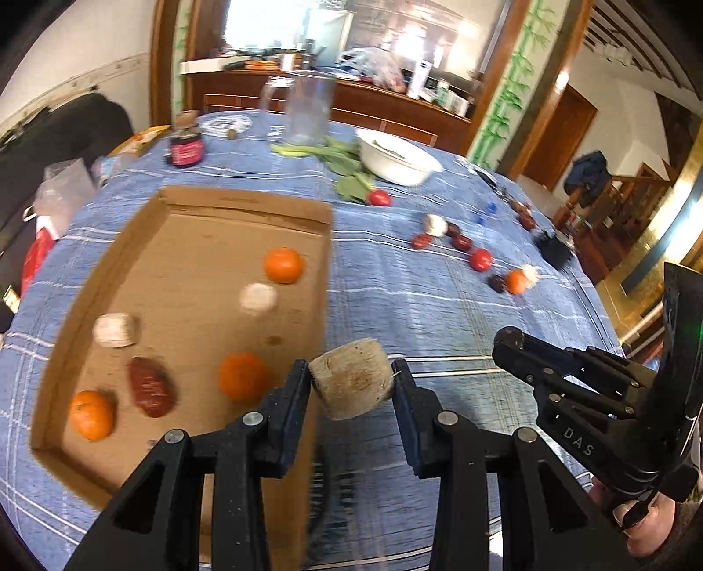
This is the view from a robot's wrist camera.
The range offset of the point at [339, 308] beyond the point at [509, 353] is 3 in.
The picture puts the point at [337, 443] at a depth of 7 in.
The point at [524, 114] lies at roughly 30 in from the camera.
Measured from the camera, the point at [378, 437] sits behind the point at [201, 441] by 4 in.
